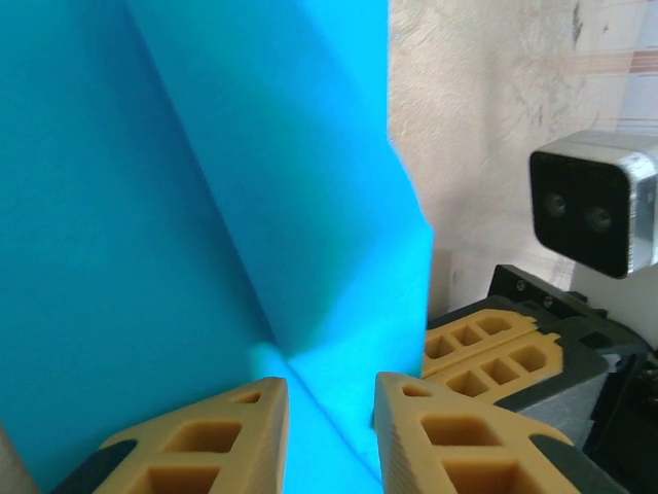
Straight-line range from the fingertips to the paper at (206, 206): 5.1 centimeters.
